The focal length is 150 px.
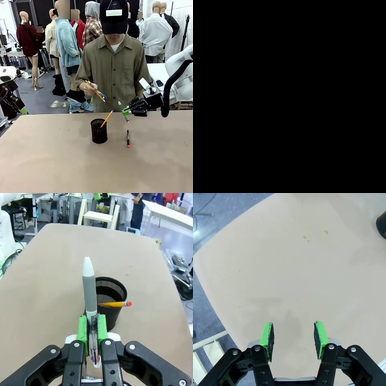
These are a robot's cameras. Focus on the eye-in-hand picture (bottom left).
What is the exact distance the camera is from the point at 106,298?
34.3 cm

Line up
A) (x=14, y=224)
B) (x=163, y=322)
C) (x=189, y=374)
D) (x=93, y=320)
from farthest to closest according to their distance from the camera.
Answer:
(x=14, y=224), (x=163, y=322), (x=189, y=374), (x=93, y=320)

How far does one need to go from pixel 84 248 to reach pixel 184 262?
85.82 inches

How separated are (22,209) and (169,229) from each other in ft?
12.20

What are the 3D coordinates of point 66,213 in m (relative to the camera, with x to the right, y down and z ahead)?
(-0.479, -1.255, 2.172)

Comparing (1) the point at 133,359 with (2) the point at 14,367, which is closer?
(1) the point at 133,359

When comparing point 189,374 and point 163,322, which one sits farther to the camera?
point 163,322

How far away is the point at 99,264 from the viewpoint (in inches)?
19.67

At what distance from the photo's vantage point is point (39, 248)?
534 millimetres

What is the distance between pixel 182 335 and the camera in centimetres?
33.9

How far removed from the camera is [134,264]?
532 millimetres

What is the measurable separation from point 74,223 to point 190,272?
2005mm

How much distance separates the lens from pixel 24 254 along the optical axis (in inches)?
19.59

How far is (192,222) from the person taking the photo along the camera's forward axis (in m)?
1.47

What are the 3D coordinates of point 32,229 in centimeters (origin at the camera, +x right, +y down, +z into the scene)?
(-119.1, -113.0, 240.2)

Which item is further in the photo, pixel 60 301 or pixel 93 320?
pixel 60 301

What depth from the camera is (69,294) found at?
0.39 metres

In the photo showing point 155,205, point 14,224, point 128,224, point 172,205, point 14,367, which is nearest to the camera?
point 14,367

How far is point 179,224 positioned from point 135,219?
2.964 feet

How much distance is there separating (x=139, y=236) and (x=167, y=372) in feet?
2.54

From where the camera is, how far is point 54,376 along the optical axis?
0.288 feet

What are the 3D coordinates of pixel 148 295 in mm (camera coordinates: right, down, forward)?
(159, 18, 427)
